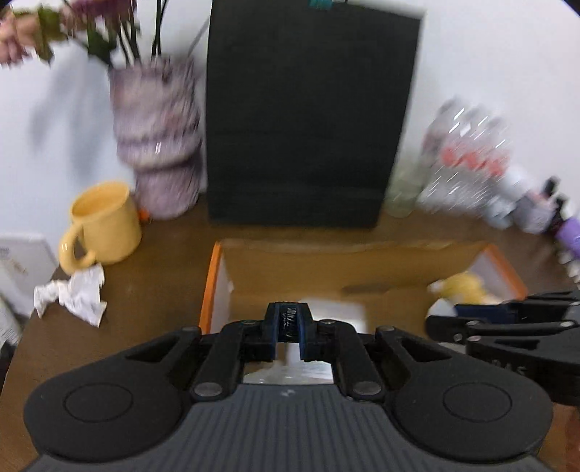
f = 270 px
Pixel (x=174, y=244) has a depth from the camera of 346 millimetres.
The estimated depth of pixel (x=142, y=335) from the camera is 238 millimetres.
Pixel (x=111, y=121) appears at a camera distance of 375 millimetres.
The distance separating pixel (x=142, y=335) and pixel (x=174, y=244) is roughly 142 millimetres.
Seen from the camera, pixel (x=514, y=178) lies at a depth of 401 millimetres.
Pixel (x=137, y=97) appears at a camera distance of 254 millimetres.
Pixel (x=107, y=183) lies at roughly 320 millimetres from the camera.
Looking through the camera, pixel (x=454, y=168) is about 404 millimetres away.
